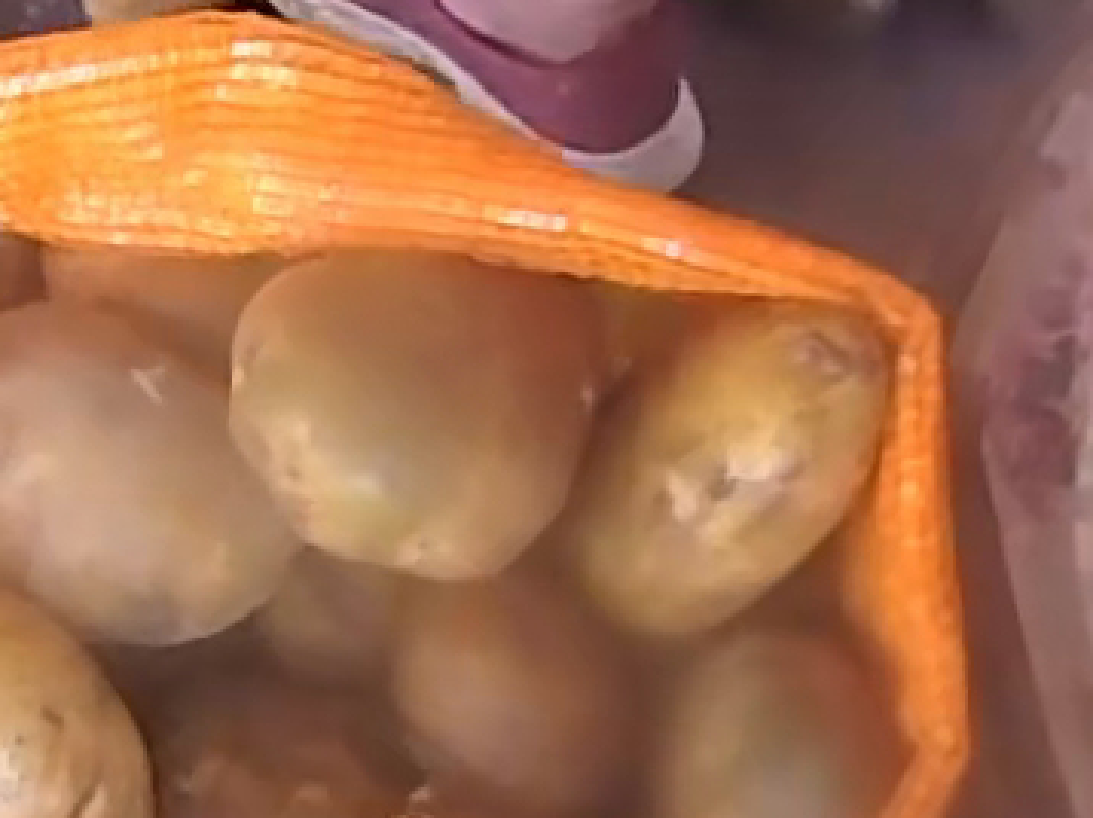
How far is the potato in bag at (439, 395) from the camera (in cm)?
32.6
